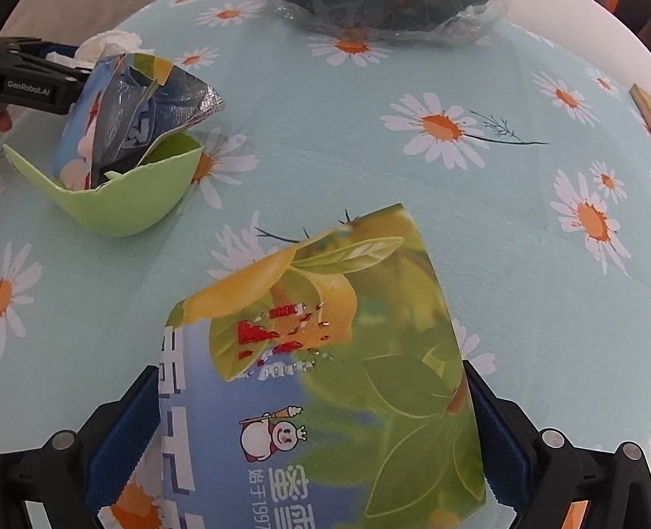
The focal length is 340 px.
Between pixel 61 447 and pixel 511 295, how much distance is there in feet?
0.54

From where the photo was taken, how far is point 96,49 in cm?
16.0

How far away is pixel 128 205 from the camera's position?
0.368 feet

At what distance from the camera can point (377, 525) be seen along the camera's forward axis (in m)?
0.07

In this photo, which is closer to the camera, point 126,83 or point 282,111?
point 126,83

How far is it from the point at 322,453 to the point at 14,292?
0.558ft

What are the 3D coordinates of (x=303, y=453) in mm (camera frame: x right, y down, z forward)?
(-5, 46, 73)

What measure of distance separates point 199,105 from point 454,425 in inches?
6.15

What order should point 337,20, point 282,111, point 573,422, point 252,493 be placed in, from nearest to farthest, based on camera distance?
point 252,493 → point 573,422 → point 282,111 → point 337,20

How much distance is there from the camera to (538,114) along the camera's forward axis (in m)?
0.19

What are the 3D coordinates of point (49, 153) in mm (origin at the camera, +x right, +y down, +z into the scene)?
(-183, -77, 162)

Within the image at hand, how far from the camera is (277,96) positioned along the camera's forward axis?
6.94 inches

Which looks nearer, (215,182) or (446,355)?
(446,355)

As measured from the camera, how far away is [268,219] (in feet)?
0.46

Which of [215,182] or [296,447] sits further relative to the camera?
[215,182]

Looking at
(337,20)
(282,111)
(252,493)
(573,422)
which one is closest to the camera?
(252,493)

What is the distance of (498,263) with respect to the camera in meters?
0.13

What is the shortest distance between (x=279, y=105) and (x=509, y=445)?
18.5 centimetres

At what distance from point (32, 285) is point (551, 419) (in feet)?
0.81

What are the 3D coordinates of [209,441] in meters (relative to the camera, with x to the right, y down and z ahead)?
(-0.029, 0.046, 0.075)

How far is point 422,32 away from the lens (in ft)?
0.64

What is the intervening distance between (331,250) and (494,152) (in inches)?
4.92

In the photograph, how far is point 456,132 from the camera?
168 millimetres
